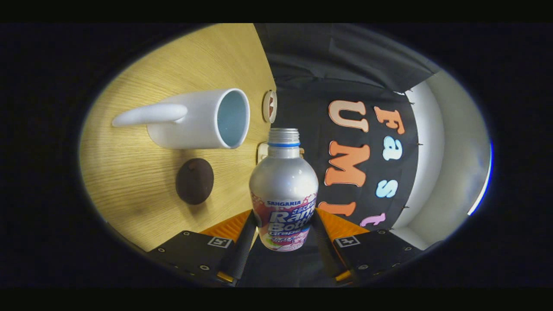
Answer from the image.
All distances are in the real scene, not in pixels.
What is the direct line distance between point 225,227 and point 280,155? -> 87 mm
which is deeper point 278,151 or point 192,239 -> point 278,151
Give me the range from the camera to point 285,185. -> 106 mm
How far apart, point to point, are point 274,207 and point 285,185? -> 25 mm
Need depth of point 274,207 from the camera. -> 109 mm
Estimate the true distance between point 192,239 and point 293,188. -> 89 mm
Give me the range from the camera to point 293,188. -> 106 mm
